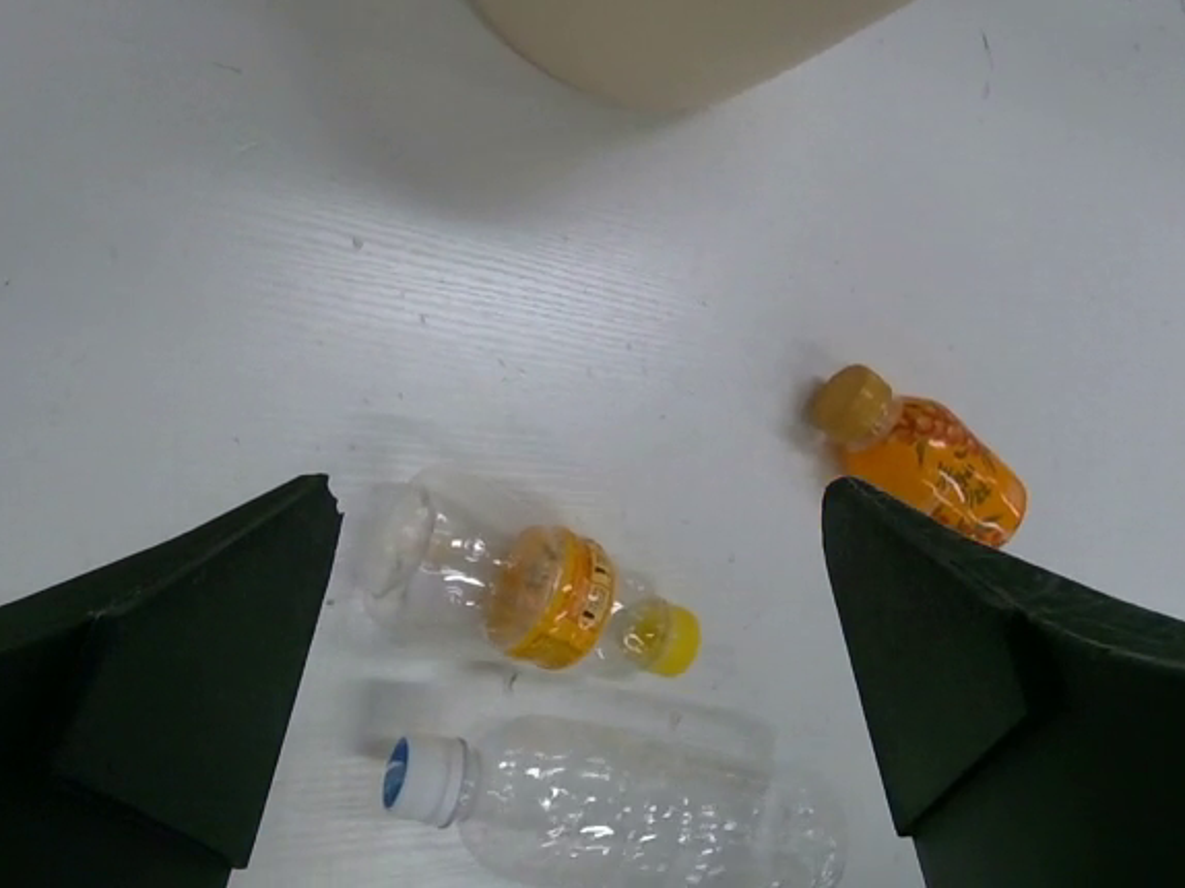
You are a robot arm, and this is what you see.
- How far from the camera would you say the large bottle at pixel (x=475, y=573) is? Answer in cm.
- ~34.6 cm
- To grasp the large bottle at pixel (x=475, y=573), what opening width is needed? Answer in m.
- ~0.057 m
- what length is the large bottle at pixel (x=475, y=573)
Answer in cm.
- ~14.7 cm
